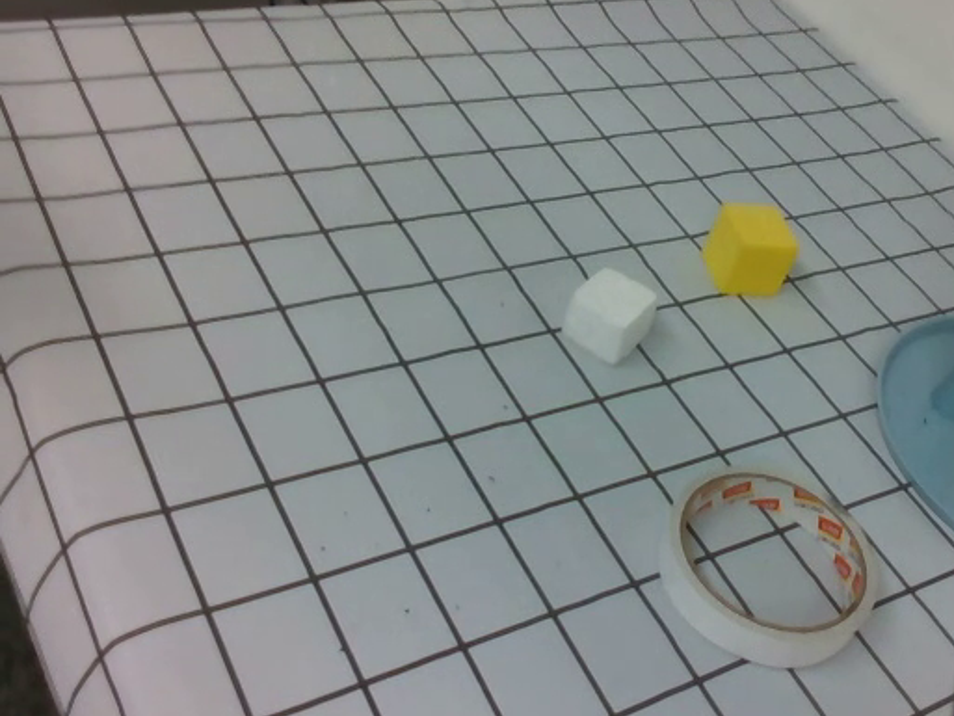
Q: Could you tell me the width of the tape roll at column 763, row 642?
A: I'd estimate 8.5 cm.
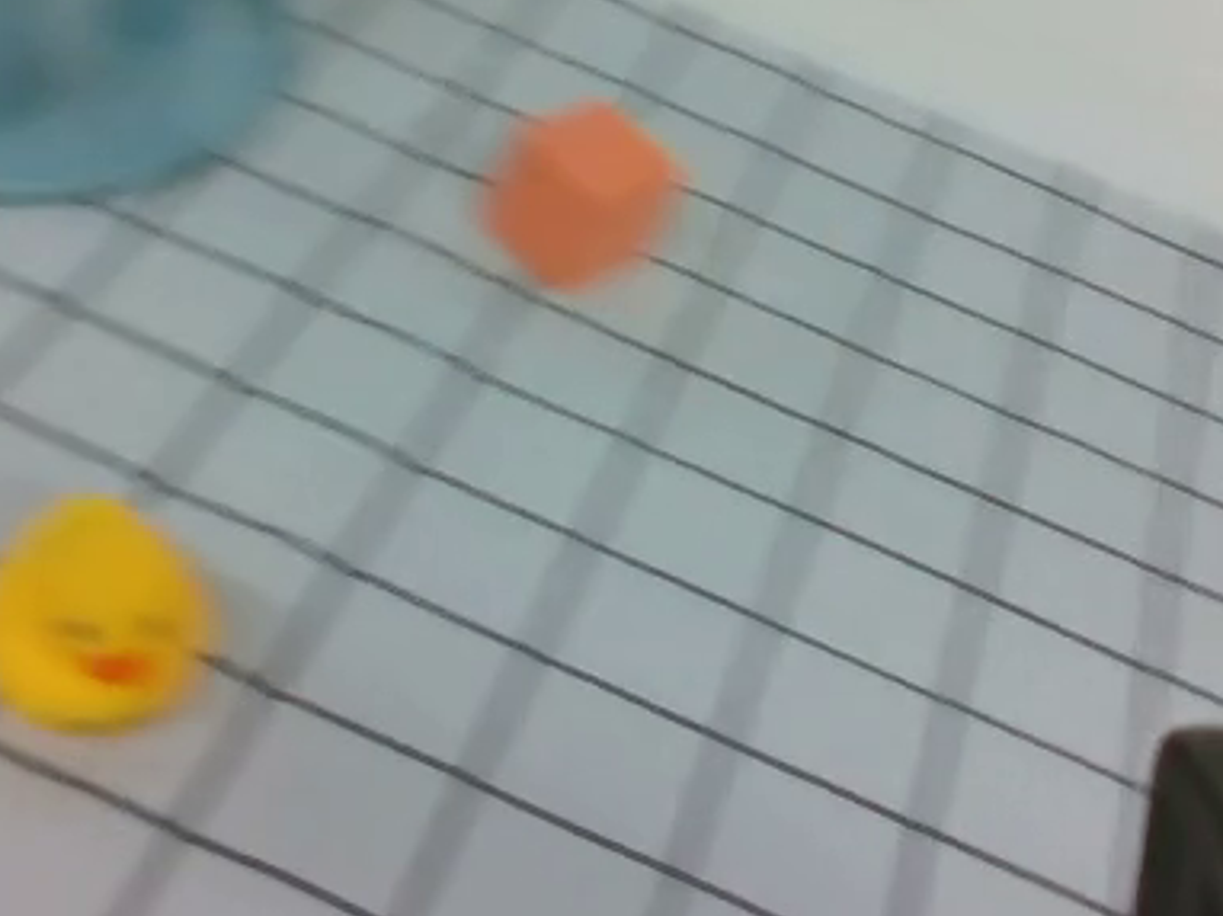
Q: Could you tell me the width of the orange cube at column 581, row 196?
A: I'd estimate 5.0 cm.
